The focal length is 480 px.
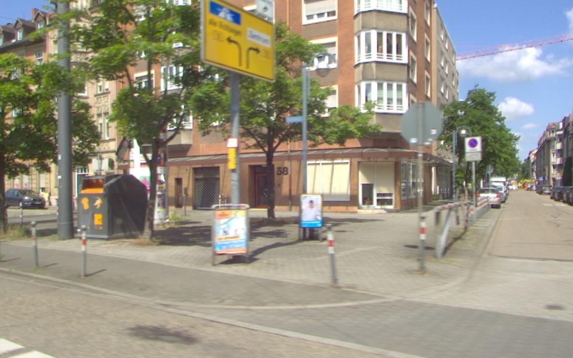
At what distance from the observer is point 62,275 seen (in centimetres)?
858

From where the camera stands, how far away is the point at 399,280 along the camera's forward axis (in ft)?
26.6

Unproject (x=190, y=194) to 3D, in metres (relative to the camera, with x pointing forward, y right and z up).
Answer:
(33.01, -6.72, -1.05)

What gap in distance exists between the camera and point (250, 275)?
8.61m

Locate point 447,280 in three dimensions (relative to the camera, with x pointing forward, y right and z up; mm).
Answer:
(8177, 2712, -1654)

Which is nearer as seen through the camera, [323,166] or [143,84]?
[143,84]

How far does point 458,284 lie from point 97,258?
736cm

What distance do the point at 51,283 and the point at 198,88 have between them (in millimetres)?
6017

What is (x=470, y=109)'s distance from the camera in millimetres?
42945

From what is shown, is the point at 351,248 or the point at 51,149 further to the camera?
the point at 51,149

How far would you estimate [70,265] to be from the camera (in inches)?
374

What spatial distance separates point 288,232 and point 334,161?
1262cm

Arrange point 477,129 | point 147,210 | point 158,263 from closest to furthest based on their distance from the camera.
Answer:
point 158,263
point 147,210
point 477,129

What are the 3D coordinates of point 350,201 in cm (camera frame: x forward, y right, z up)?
(2761, 363, -124)

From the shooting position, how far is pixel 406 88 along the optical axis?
1081 inches

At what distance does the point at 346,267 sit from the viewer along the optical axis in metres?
9.37

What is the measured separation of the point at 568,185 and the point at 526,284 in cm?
8006

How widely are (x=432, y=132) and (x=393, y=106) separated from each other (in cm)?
1717

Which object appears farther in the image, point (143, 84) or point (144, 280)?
point (143, 84)

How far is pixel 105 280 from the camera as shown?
26.6 ft

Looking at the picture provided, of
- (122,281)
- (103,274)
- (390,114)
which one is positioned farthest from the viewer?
(390,114)

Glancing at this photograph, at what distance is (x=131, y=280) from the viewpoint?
812cm

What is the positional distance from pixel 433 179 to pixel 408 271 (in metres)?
40.0
